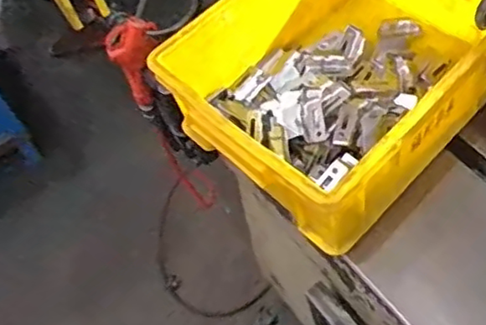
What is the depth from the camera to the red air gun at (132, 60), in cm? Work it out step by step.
Edges: (150, 21), (142, 110)
True span parallel to the image plane ≈ 11.4 cm
Span in pixels = sqrt((150 - 142)^2 + (110 - 21)^2) = 89 px
Focal length ≈ 620 px
Distance = focal length * true span / span in pixels = 620 * 11.4 / 89 = 79.4 cm
